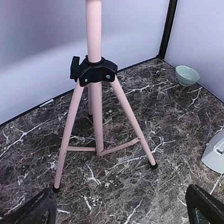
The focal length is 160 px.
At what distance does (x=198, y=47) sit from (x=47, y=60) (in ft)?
2.267

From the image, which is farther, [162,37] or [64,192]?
[162,37]

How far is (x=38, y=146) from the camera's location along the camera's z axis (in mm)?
454

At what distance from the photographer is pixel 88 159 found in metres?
0.434

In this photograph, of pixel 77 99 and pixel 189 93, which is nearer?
pixel 77 99

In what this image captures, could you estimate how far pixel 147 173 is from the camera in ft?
1.345

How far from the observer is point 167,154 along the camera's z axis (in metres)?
0.449

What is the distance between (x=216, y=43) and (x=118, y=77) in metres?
0.492

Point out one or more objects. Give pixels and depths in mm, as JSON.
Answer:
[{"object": "pink music stand", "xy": [93, 70], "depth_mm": 212}]

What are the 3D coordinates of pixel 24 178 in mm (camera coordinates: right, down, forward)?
(-251, 187, 382)

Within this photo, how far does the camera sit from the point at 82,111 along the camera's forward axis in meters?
0.555

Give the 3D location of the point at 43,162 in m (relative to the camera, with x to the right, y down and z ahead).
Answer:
(-0.199, 0.146, 0.420)

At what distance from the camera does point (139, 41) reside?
28.14 inches

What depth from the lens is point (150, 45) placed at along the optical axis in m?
0.779

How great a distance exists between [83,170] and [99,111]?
20.9cm

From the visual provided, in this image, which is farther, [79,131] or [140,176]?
[79,131]

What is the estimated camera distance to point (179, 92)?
25.18 inches

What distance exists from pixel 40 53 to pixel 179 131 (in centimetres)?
53.1
